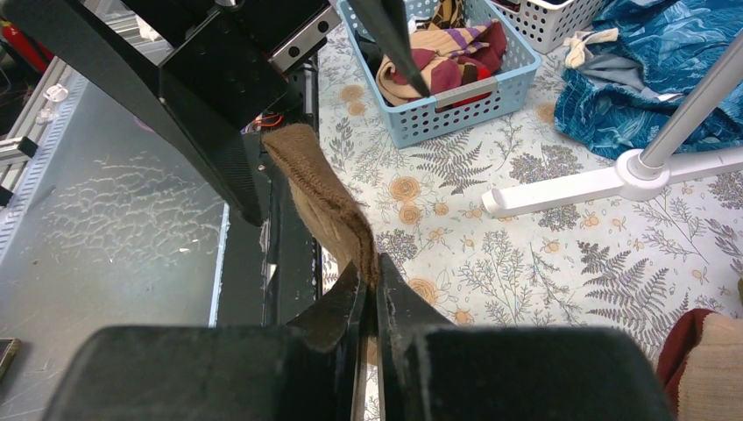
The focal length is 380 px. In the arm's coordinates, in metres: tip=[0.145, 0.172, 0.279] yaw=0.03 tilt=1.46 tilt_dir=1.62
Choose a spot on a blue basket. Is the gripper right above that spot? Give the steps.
Blue basket: pixel (416, 123)
Spot straight below the gripper: (373, 261)
Error right in the picture ≈ 0.021 m
Error up in the picture ≈ 0.310 m
Picture right, in the arm's axes = (cos(yaw), sin(yaw)) = (cos(0.03), sin(0.03)) = (1.000, 0.030)
Picture up, in the arm's axes = (-sin(yaw), cos(yaw)) = (-0.030, 1.000)
Move = error right × picture right + error up × picture up = 0.021 × (1.000, 0.030) + 0.310 × (-0.030, 1.000) = (0.012, 0.311) m
Target = tip + move = (0.145, 0.172) + (0.012, 0.311) = (0.157, 0.483) m
Distance to move = √(0.012² + 0.311²) = 0.311 m
Lined up (within 0.02 m)? 0.311 ≥ 0.02, so no
